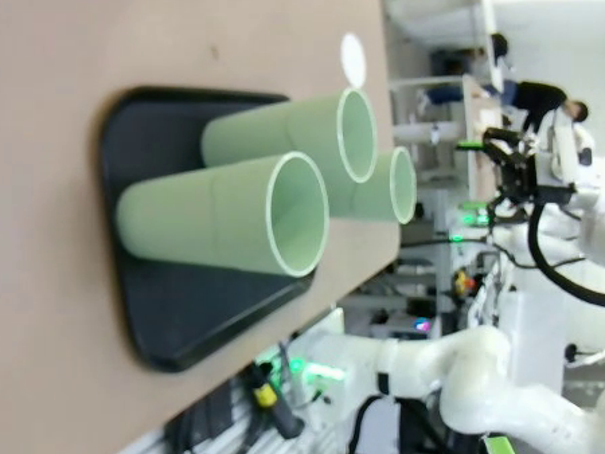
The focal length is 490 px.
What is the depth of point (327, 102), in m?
0.403
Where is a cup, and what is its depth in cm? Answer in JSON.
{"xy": [254, 214], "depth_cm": 30.5}
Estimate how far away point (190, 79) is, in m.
0.453
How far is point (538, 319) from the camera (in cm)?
234.8
